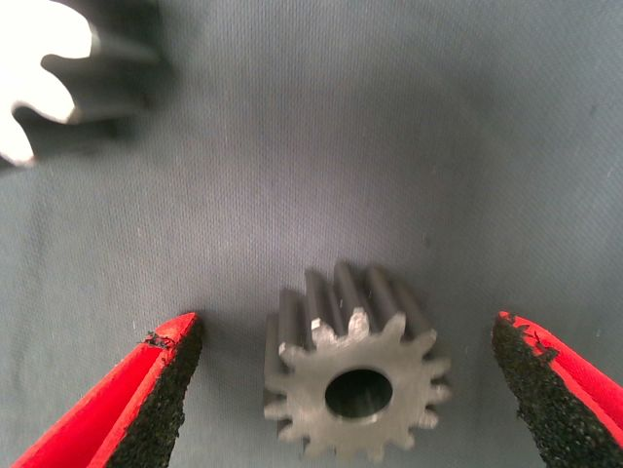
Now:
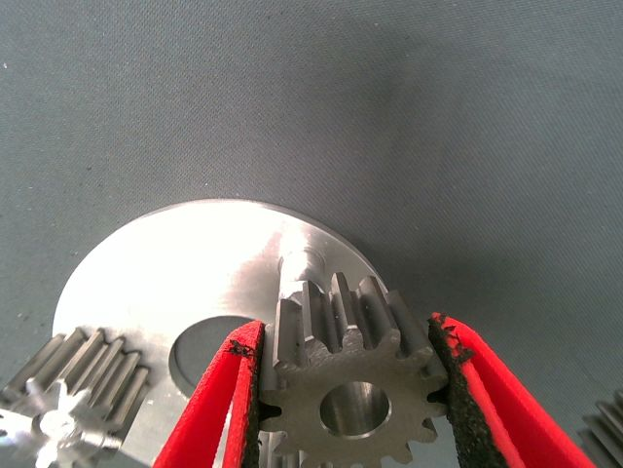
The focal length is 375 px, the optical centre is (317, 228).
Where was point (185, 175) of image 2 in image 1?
out of view
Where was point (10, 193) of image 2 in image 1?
out of view
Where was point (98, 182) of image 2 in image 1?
out of view
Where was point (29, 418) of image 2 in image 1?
out of view
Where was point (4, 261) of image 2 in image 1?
out of view
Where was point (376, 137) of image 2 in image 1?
out of view
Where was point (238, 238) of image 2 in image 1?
out of view
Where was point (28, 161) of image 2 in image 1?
out of view
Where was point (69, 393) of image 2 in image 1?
out of view
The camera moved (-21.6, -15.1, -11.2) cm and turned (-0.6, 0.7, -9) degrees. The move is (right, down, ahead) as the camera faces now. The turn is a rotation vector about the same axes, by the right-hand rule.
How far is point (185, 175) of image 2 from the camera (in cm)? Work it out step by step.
Same point in image 1: out of view, so can't triangulate
Depth ~ 12.9 cm
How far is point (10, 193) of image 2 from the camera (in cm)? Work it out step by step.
Same point in image 1: out of view, so can't triangulate
Depth ~ 12.8 cm
